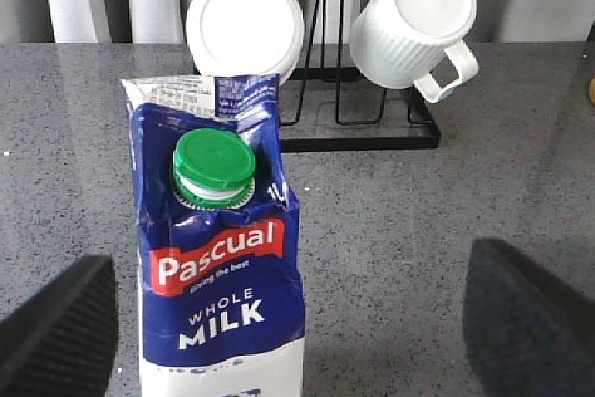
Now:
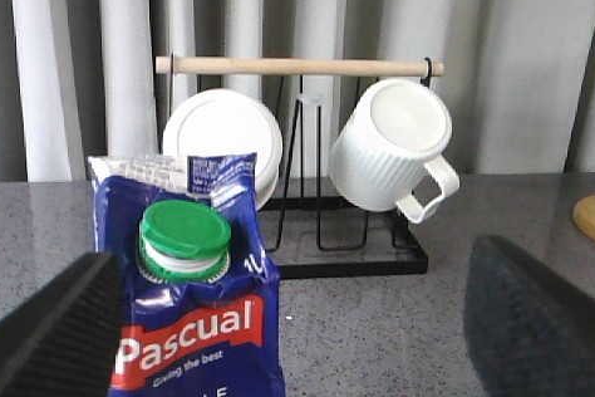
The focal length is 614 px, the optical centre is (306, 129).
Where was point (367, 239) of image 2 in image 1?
[383, 111]
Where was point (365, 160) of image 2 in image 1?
[386, 43]
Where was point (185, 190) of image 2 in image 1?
[212, 113]
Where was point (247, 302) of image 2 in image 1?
[270, 223]
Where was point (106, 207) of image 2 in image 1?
[141, 137]
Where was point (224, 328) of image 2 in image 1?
[249, 243]
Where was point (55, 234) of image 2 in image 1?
[87, 99]
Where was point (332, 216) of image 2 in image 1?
[351, 88]
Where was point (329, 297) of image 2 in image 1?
[344, 169]
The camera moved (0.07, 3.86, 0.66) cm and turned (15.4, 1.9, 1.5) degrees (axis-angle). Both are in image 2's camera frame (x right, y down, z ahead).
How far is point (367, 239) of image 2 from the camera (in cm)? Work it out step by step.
Same point in image 1: (383, 111)
Lens distortion: small
Without the rotation = (383, 111) rotated by (-15.4, -1.9, -1.5) degrees = (366, 277)
Shift in y = 277 - 239 = 38 px
Pixels from centre = 277 - 129 = 148 px
Depth = (focal length · move down - pixels from centre · move ahead) / shift = (614 · 3.86 - 148 · 0.66) / 38 = (2370.04 - 97.68) / 38 = 2272.36 / 38 = 59.8 cm
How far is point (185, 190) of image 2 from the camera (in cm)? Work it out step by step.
Same point in image 1: (212, 113)
Lens distortion: small
Without the rotation = (212, 113) rotated by (-15.4, -1.9, -1.5) degrees = (190, 284)
Shift in y = 284 - 190 = 94 px
Pixels from centre = 284 - 129 = 155 px
Depth = (focal length · move down - pixels from centre · move ahead) / shift = (614 · 3.86 - 155 · 0.66) / 94 = (2370.04 - 102.3) / 94 = 2267.74 / 94 = 24.1 cm
